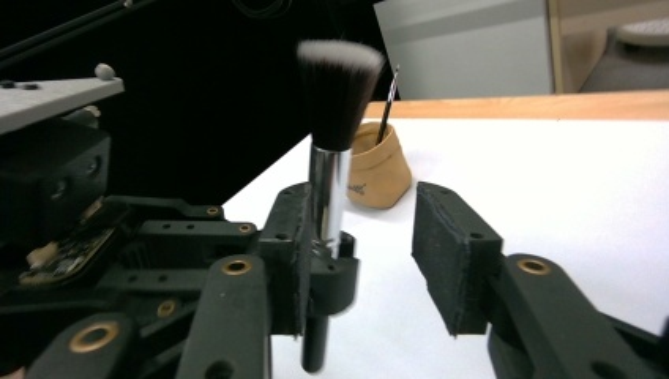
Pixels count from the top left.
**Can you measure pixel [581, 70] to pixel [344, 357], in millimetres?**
About 1706mm apart.

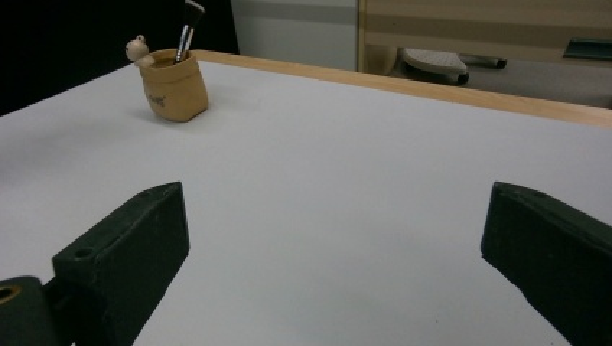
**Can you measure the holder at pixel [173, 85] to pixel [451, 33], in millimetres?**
About 1276mm apart.

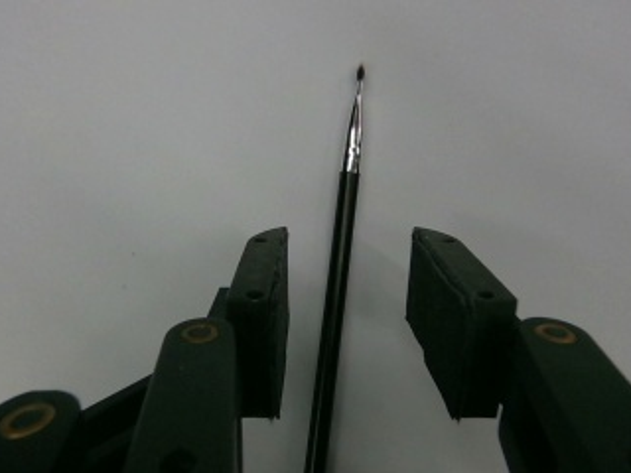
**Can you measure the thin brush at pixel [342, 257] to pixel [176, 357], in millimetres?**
About 71mm apart.

